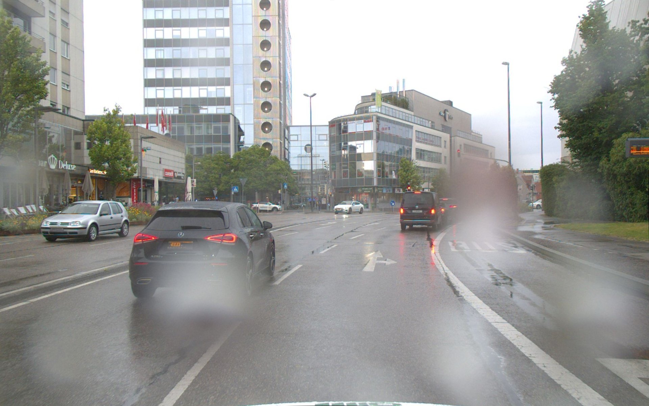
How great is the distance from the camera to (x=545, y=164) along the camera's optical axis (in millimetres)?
43807

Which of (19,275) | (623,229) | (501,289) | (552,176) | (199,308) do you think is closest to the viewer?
(199,308)

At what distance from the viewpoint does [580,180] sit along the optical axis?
35649 millimetres

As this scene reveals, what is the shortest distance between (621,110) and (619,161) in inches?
141

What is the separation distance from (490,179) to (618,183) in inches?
291

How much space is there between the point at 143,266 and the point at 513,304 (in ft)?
17.0

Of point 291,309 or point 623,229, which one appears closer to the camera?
point 291,309

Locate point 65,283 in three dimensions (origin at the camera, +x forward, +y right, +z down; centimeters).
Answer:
(954, -462, 140)

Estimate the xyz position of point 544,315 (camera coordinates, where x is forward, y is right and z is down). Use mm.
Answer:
(7189, 2827, 1455)

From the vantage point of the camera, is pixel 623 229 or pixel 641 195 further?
pixel 641 195

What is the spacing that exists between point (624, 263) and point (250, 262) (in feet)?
26.5

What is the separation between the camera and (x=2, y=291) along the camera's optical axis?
29.5 ft

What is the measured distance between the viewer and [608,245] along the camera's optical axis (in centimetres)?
1589

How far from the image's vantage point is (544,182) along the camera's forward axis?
4406 cm

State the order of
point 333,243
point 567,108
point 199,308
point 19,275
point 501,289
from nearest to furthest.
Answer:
point 199,308 < point 501,289 < point 19,275 < point 333,243 < point 567,108

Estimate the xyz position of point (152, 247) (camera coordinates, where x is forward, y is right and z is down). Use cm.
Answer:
(736, -239, 61)

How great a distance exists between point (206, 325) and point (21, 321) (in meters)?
2.19

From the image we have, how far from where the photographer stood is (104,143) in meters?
43.5

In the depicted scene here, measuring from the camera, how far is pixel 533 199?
66.8 metres

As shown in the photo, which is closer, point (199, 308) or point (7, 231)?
point (199, 308)

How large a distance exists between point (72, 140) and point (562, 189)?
38.7m

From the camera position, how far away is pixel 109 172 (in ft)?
145

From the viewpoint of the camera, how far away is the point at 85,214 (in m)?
19.9
